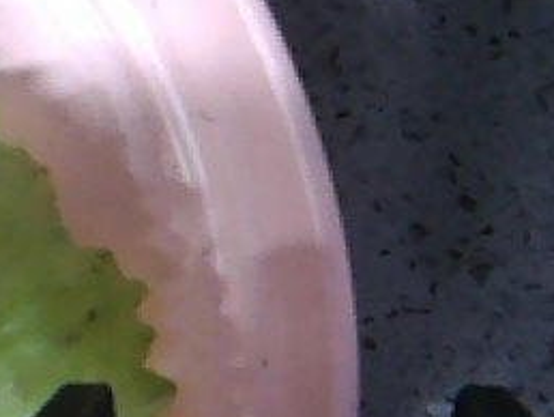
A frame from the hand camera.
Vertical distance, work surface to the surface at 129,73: 1.7 cm.
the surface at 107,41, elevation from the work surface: 1.6 cm.
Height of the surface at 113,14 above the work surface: 1.8 cm.
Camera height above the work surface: 13.8 cm.
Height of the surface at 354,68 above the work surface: 0.0 cm.
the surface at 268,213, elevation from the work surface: 2.5 cm.
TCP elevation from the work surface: 2.6 cm.
